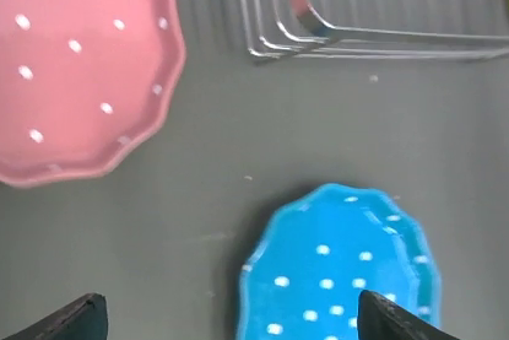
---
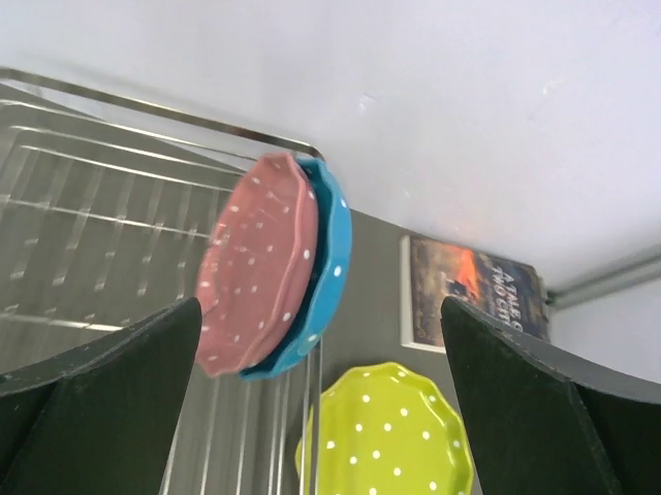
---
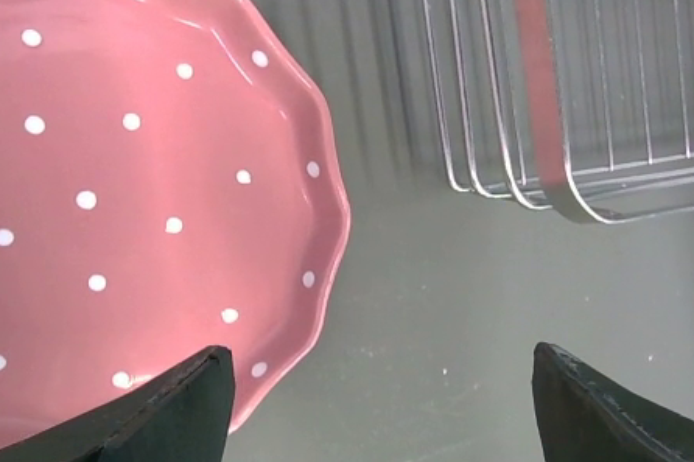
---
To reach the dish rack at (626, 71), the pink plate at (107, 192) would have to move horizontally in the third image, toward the right.
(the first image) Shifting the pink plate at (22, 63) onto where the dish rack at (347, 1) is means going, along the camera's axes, 9.0 inches right, 3.7 inches up and 4.4 inches forward.
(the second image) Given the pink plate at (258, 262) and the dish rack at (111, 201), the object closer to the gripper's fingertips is the pink plate.
